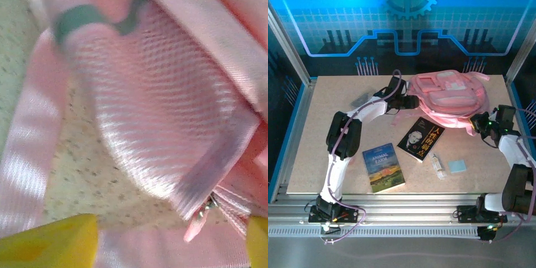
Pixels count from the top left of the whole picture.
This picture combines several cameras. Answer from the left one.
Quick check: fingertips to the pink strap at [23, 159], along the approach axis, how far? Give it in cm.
5.4
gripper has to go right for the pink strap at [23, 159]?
no
